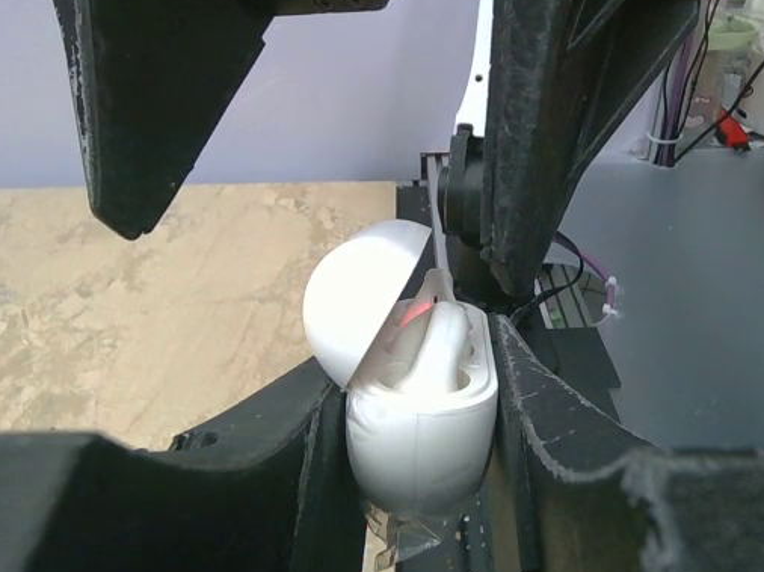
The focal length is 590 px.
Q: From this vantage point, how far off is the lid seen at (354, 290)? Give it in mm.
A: 94 mm
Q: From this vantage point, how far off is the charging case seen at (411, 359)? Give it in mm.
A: 95 mm
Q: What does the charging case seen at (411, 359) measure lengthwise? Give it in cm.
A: 4.7 cm
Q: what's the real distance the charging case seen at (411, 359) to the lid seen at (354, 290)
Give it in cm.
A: 1.4 cm
